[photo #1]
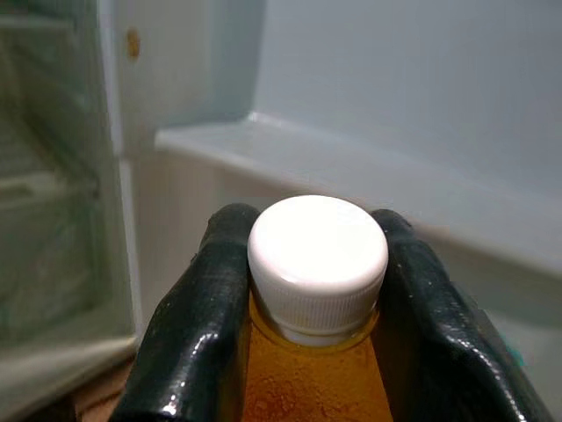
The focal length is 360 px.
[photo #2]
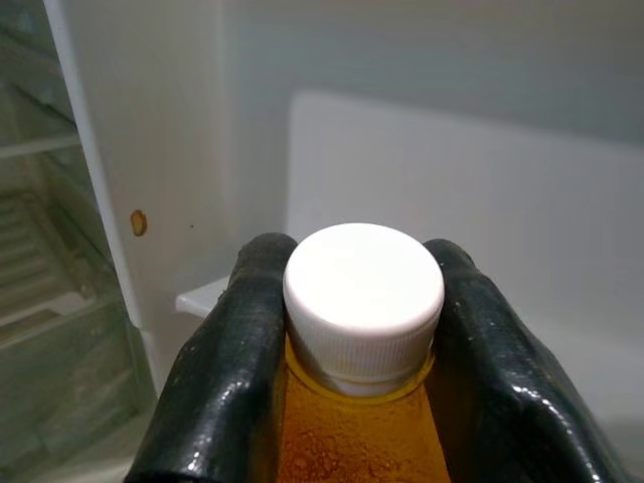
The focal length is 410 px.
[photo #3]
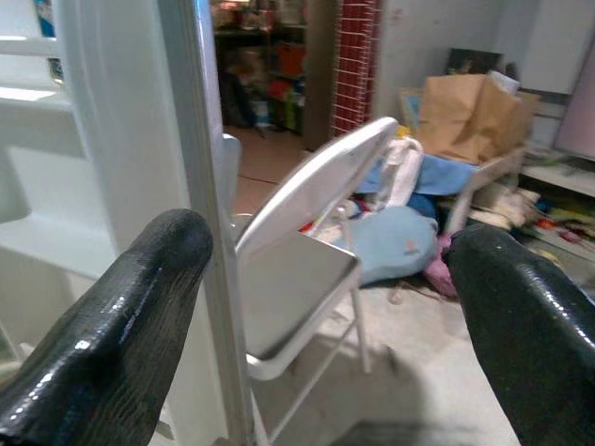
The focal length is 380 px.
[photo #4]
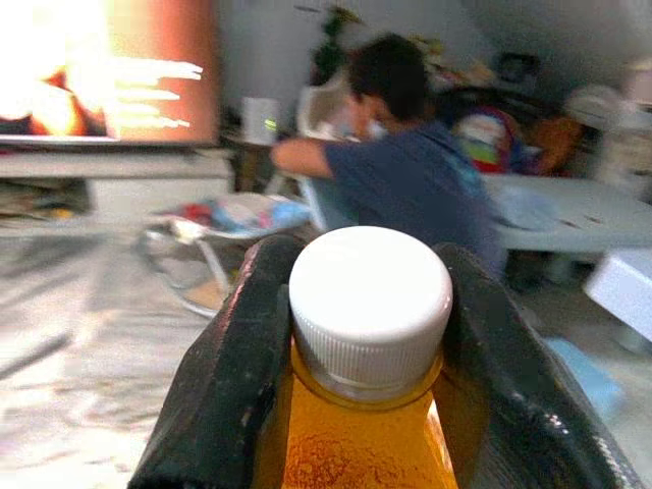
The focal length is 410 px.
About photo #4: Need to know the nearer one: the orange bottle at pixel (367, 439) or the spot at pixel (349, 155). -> The orange bottle at pixel (367, 439).
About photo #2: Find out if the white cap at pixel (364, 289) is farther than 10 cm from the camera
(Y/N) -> N
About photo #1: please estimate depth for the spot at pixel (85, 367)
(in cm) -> About 46.9 cm from the camera.
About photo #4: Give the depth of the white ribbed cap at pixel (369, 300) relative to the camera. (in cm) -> Approximately 6.6 cm.
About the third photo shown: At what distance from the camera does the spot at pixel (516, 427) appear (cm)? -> 7.6 cm.
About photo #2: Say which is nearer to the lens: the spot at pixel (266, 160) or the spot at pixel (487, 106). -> The spot at pixel (487, 106) is the nearer one.
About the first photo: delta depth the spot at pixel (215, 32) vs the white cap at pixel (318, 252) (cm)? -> by 14.5 cm
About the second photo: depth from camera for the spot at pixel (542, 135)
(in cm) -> It's 15.7 cm away.
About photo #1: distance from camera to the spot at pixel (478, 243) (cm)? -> I'd say 17.3 cm.
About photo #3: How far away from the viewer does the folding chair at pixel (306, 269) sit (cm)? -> Estimated at 82.8 cm.
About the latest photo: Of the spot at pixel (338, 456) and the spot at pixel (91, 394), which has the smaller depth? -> I'd say the spot at pixel (338, 456).
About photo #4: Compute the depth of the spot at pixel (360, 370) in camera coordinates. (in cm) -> Estimated at 6.5 cm.
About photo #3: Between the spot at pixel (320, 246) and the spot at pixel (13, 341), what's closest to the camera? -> The spot at pixel (13, 341) is nearer.
